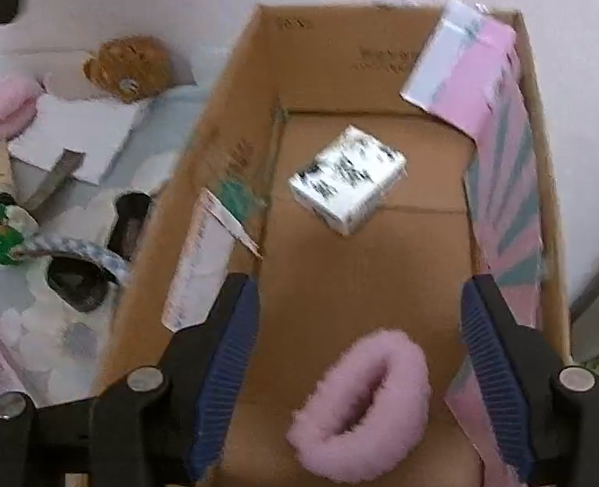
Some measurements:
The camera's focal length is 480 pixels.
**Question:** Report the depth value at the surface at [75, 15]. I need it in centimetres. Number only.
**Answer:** 35.9

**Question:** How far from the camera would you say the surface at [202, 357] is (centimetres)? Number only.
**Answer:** 9.0

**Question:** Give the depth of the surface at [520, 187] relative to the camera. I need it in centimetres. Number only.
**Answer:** 20.1

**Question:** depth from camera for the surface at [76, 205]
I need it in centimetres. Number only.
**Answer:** 34.1

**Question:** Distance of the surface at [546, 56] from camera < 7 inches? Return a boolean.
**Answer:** false

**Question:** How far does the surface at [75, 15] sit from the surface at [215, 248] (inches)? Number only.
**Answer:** 11.3

